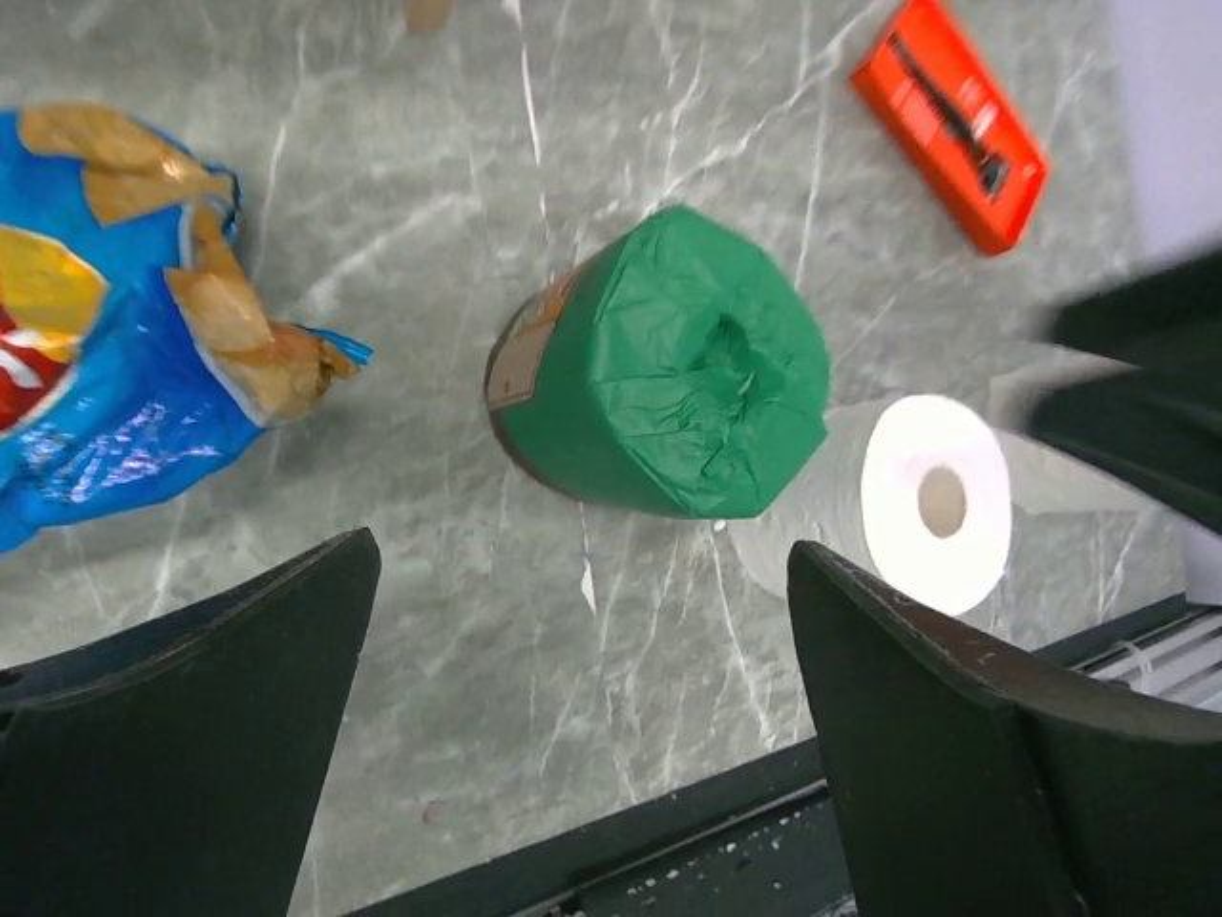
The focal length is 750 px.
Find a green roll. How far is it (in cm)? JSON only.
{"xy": [659, 383], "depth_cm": 26.8}
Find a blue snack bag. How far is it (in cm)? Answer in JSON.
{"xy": [146, 367], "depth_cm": 21.2}
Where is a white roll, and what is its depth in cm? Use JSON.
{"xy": [905, 486], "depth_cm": 34.8}
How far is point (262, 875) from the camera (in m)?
0.104
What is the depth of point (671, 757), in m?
0.394
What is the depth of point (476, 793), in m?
0.343
